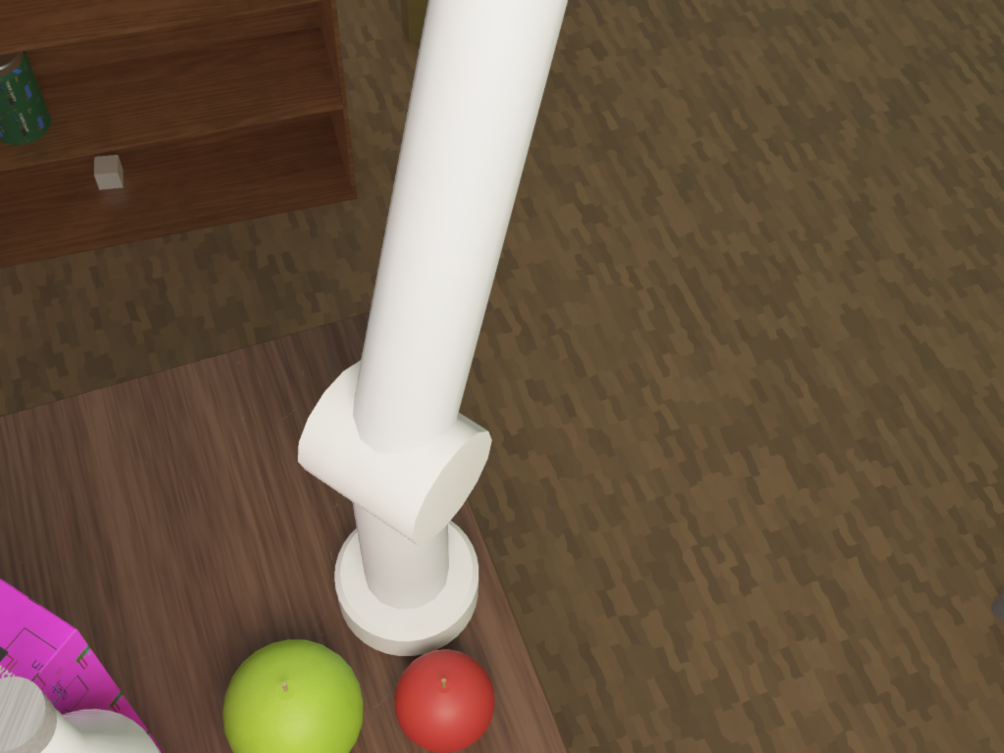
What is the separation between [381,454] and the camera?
0.66 metres

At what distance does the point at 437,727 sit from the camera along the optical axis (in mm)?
762

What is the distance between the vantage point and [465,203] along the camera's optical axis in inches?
21.75

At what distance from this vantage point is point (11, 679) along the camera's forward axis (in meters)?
0.51

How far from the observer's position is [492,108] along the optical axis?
522 mm

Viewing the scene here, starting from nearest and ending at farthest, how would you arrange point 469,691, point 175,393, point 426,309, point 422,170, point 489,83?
point 489,83
point 422,170
point 426,309
point 469,691
point 175,393

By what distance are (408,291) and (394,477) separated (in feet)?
0.37

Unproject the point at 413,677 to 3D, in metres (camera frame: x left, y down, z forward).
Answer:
(0.053, 0.182, 0.775)

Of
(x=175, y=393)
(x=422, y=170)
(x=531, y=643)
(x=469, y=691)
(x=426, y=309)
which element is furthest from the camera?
(x=531, y=643)

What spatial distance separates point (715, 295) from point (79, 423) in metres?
1.18

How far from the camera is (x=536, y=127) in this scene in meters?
2.08

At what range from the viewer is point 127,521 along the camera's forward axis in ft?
2.89

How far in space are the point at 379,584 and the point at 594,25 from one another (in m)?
1.61

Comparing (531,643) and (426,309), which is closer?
(426,309)

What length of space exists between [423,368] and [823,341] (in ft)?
4.45

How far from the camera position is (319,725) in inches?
29.13

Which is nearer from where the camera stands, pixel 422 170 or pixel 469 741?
pixel 422 170

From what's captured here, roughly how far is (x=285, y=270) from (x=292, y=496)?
1.07 metres

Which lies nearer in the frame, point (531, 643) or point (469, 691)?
point (469, 691)

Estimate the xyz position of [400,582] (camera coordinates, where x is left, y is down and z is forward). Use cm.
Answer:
(6.1, 12.5, 77.9)

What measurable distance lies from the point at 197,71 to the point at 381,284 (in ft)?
4.46

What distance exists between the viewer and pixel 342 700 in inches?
29.65

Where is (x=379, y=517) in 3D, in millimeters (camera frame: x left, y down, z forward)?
(64, 74, 676)
